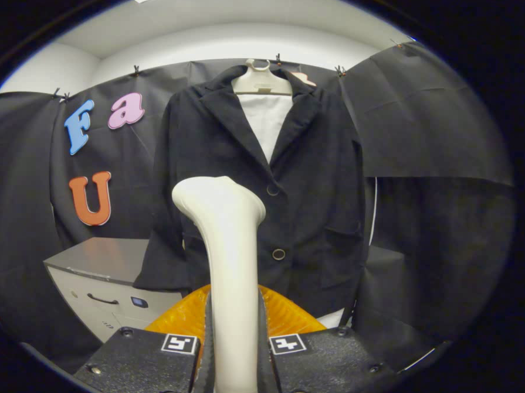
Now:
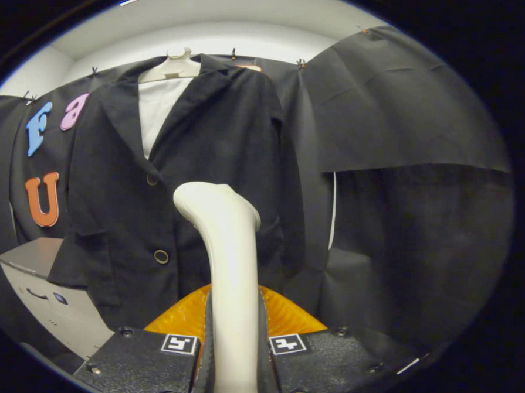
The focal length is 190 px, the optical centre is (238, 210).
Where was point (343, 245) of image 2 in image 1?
[381, 243]
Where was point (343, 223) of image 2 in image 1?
[382, 223]
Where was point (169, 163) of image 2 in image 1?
[285, 177]
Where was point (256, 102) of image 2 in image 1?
[341, 126]
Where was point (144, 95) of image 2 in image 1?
[246, 108]
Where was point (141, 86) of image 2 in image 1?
[241, 98]
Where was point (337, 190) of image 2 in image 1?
[378, 193]
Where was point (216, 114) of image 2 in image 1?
[316, 136]
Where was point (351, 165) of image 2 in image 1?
[392, 172]
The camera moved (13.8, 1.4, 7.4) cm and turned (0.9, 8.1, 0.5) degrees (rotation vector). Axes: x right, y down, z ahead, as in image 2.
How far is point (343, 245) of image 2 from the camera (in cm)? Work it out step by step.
In image 1: (381, 243)
Lens distortion: too large to triangulate
Depth by eye ≈ 73.4 cm
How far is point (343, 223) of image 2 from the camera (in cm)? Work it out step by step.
In image 1: (382, 223)
Lens distortion: too large to triangulate
Depth by eye ≈ 73.2 cm
